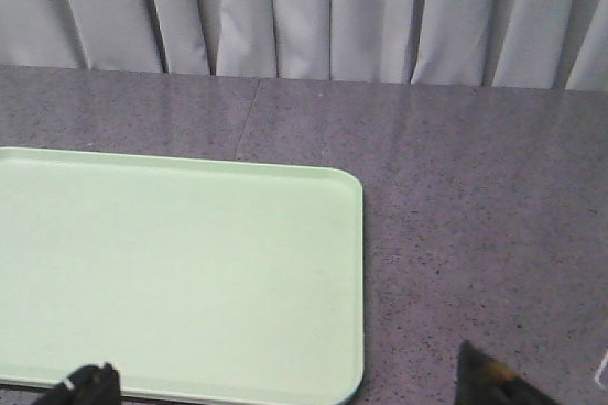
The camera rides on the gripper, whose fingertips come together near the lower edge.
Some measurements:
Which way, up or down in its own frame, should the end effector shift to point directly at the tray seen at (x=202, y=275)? down
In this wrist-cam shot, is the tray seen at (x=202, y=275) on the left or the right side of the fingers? left
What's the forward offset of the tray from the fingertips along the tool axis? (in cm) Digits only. 28.0
